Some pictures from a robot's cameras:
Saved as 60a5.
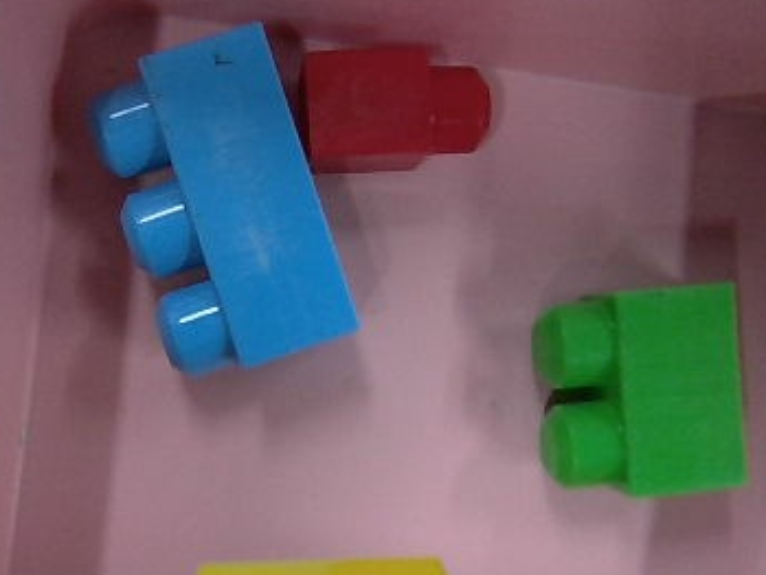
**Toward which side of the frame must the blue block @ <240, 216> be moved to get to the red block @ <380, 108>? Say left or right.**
right

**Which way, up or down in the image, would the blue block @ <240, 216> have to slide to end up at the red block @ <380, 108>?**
up

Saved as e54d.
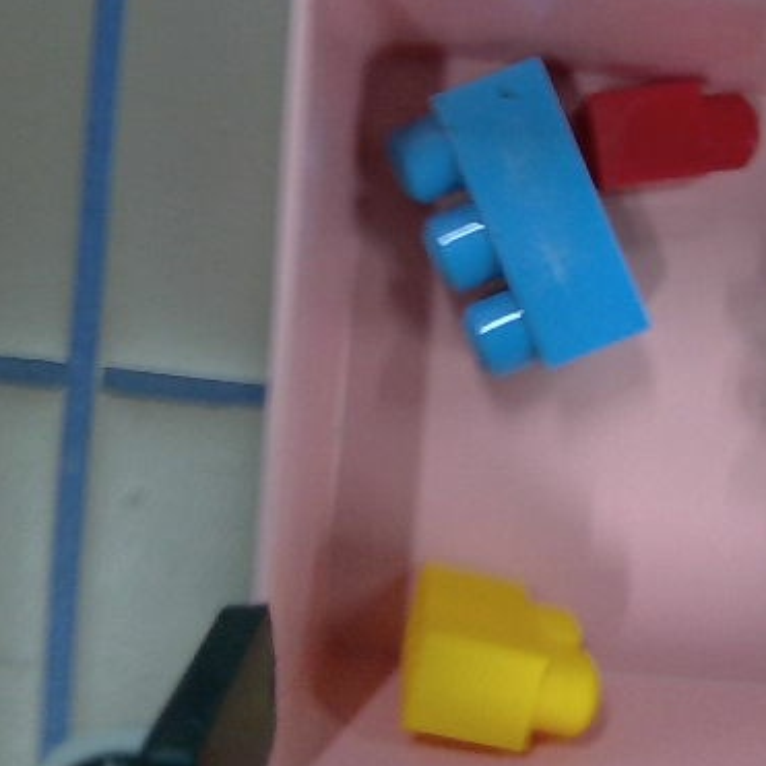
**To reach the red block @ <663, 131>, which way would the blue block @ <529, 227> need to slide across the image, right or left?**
right

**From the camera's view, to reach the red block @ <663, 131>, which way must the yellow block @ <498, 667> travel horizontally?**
right

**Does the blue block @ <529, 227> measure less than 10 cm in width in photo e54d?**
yes

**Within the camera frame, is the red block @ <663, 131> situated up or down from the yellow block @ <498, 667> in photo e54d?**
up

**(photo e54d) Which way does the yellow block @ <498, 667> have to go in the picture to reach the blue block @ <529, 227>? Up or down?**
up

